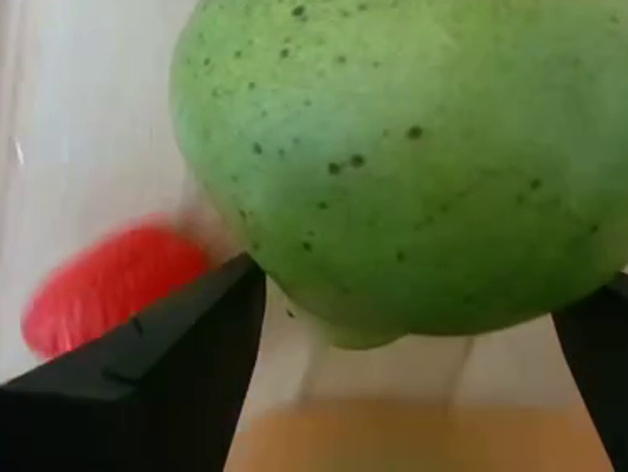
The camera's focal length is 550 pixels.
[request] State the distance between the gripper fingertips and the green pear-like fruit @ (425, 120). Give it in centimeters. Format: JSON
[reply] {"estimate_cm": 5.4}
